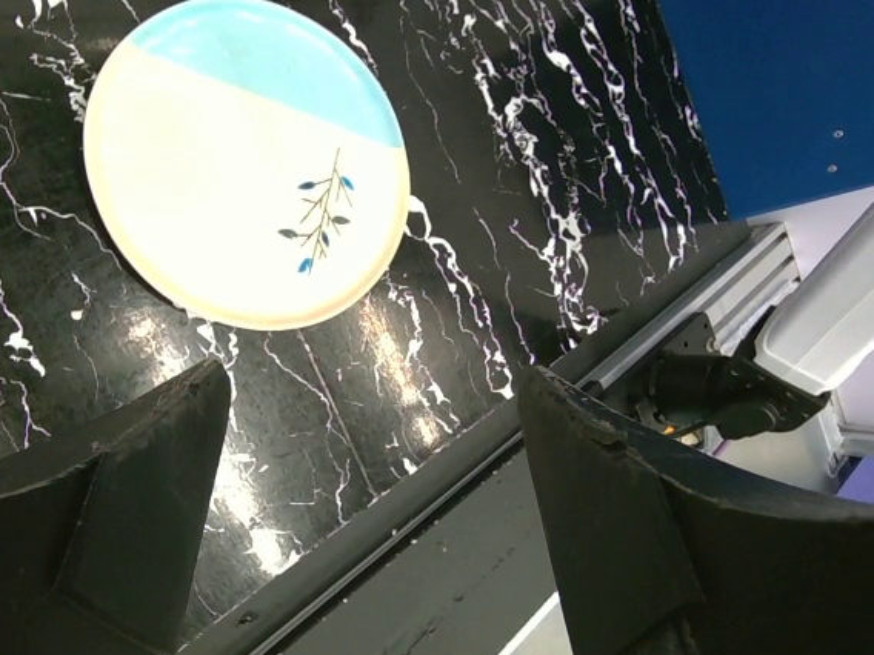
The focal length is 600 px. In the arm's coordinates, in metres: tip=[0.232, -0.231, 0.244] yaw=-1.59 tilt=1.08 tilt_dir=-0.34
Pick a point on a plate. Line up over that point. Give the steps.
Plate: at (246, 163)
Spot straight below the gripper: (173, 373)
Error right in the image ≈ 0.035 m
Error up in the image ≈ 0.131 m
Image right, in the arm's axes = (cos(yaw), sin(yaw)) = (cos(-1.59), sin(-1.59)) = (-0.019, -1.000)
Image up, in the arm's axes = (-sin(yaw), cos(yaw)) = (1.000, -0.019)
Move = error right × image right + error up × image up = 0.035 × (-0.019, -1.000) + 0.131 × (1.000, -0.019) = (0.130, -0.037) m
New position = tip + move = (0.232, -0.231) + (0.130, -0.037) = (0.362, -0.268) m
Length of the move = √(0.130² + (-0.037)²) = 0.135 m
Lined up to begin with (within 0.02 m)? 0.135 ≥ 0.02, so no
